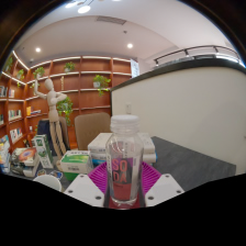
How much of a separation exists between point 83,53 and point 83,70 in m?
0.577

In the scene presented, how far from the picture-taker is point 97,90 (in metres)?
2.233

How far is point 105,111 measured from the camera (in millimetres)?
2426

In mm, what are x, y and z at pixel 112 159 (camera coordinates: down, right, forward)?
(38, -11, 93)

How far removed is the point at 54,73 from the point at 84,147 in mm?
1942

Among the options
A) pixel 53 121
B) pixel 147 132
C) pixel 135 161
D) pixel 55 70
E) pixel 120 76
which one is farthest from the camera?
pixel 120 76

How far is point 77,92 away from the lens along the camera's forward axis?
2.043 m

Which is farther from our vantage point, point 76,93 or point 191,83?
point 76,93

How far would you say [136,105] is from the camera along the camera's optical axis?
29.79 inches

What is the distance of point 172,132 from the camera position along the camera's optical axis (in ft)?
1.562

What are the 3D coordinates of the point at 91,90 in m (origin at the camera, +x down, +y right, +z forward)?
(-0.779, -0.779, 2.168)

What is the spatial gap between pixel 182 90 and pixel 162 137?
304mm

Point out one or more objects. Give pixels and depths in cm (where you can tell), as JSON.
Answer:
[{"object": "clear plastic bottle", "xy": [124, 148]}, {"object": "tall white counter", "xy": [187, 104], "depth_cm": 37.0}, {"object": "grey table", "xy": [189, 161], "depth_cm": 28.5}, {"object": "chair", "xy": [92, 125], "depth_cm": 91.0}, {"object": "wooden mannequin", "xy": [53, 105], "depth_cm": 24.3}, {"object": "green-lidded container", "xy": [75, 162], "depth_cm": 21.8}]

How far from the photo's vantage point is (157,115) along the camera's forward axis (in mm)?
568

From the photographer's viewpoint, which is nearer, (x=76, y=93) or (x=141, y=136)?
(x=141, y=136)

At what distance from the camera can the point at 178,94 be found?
0.407 metres

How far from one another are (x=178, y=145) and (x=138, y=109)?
41.2cm

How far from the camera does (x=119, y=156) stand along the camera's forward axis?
0.090 meters
